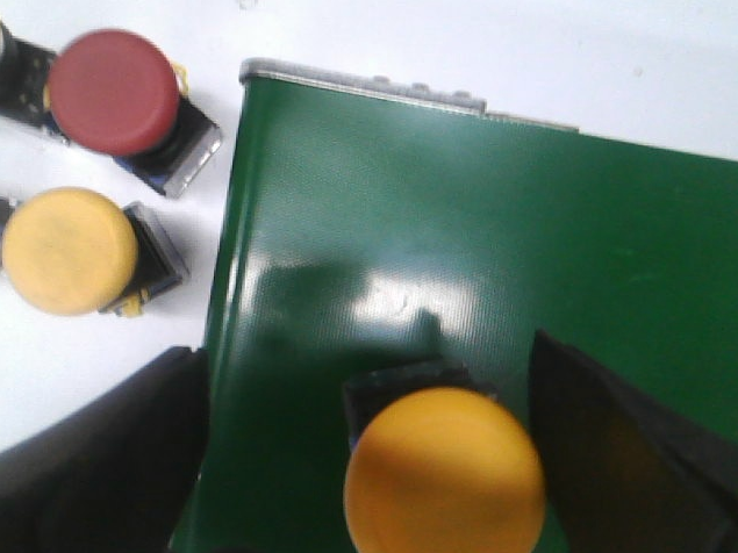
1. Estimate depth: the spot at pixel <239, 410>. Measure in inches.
7.1in.
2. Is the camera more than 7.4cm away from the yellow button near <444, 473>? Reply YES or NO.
YES.
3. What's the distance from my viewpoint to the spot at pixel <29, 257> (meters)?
0.171m.
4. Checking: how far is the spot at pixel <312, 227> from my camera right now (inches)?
7.2in.
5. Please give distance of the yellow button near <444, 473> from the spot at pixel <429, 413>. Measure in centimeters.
1.0cm.
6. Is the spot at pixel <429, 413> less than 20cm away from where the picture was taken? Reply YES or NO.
YES.
